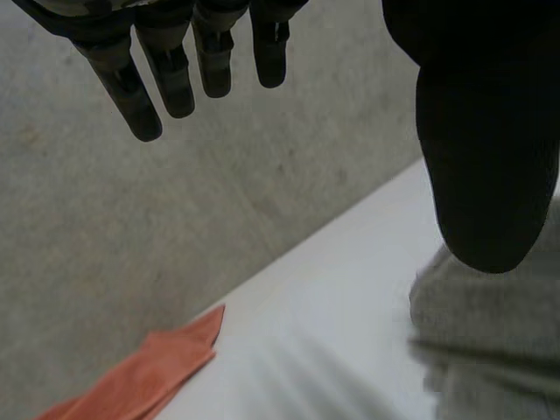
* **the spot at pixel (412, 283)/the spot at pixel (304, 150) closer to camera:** the spot at pixel (412, 283)
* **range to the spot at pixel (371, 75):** 76.3 cm
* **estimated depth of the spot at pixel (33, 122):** 55.2 cm
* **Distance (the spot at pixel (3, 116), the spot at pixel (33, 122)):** 4.0 cm
